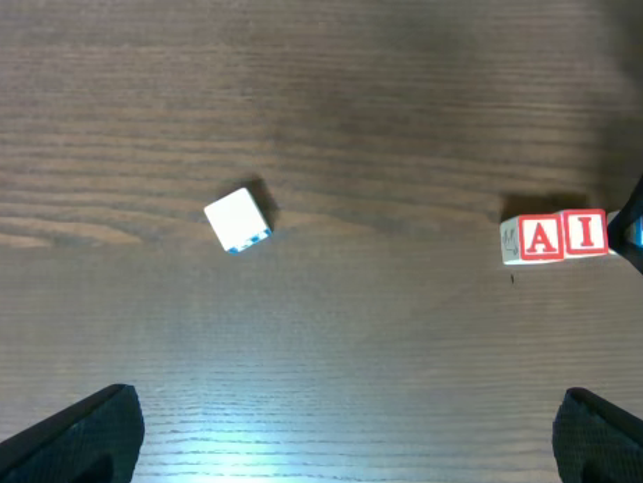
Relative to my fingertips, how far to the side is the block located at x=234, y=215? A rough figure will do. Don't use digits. Left seven centimetres
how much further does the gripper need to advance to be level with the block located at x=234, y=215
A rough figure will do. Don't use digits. Nineteen centimetres
